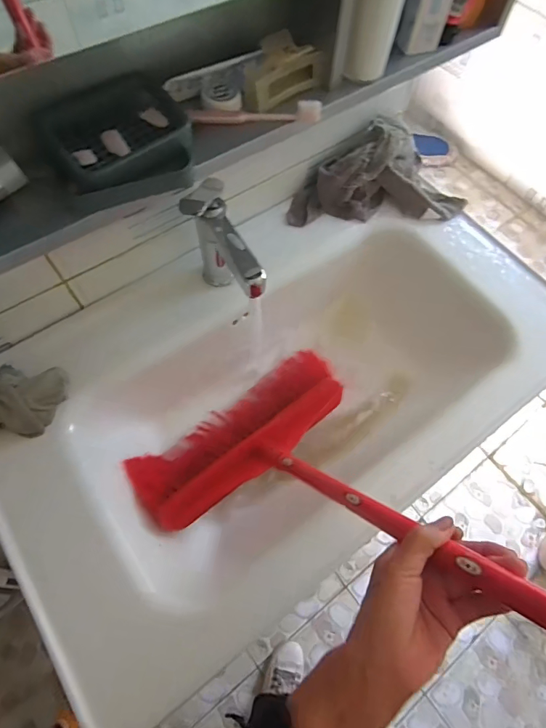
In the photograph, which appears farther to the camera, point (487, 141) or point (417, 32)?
point (487, 141)

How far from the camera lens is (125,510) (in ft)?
1.799

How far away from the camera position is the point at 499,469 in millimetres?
1306

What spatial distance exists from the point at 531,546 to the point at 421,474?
0.966 m

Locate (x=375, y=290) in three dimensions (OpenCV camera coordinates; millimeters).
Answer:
(171, -124, 707)

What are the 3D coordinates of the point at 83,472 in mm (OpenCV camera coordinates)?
(-242, 138, 537)

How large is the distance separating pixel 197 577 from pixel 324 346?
0.403 meters

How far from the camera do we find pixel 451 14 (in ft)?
1.480

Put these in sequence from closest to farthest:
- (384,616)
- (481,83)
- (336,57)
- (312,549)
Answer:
(384,616), (336,57), (312,549), (481,83)

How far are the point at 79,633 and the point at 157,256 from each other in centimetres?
47.5

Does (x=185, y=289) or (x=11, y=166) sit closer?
(x=11, y=166)

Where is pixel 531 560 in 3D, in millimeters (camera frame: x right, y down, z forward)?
(730, 554, 1189)

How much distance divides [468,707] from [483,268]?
42.15 inches

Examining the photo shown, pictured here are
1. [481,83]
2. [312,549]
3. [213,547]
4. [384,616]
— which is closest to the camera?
[384,616]

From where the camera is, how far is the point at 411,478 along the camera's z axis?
51.4cm

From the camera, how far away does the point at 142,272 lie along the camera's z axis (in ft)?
1.995

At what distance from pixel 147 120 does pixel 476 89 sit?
5.734 ft

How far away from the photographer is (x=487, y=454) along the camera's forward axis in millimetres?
1328

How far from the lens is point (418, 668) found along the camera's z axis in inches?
10.75

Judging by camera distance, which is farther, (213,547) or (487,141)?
(487,141)

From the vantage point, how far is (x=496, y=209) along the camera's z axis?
171.7 centimetres

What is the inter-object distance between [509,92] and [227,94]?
162.8 centimetres

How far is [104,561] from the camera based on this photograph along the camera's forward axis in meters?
0.513
